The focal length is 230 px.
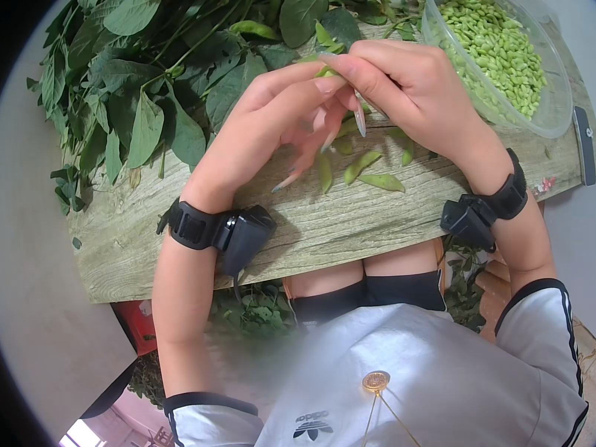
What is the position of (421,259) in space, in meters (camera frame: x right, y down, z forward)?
(0.272, 0.083, 0.453)

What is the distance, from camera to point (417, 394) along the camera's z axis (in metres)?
0.166

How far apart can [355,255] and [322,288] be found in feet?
0.771

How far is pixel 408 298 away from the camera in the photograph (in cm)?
47.6

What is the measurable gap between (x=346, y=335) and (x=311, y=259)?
0.168 meters

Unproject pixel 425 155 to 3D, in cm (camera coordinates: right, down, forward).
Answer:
(12.7, -7.0, 19.8)

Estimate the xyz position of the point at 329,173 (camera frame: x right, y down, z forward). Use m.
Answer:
(0.029, -0.047, 0.211)

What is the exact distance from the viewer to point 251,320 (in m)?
0.911

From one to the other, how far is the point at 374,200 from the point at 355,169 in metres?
0.037

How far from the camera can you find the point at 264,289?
0.853 meters

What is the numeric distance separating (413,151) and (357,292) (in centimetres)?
34.8

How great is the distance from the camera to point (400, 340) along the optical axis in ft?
0.793

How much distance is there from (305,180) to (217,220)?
92 mm

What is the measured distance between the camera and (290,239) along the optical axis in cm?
23.4

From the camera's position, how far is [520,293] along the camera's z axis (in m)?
0.164

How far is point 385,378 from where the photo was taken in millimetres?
204

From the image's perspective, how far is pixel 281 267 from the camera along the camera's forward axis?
23.9 cm

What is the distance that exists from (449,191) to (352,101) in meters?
0.145
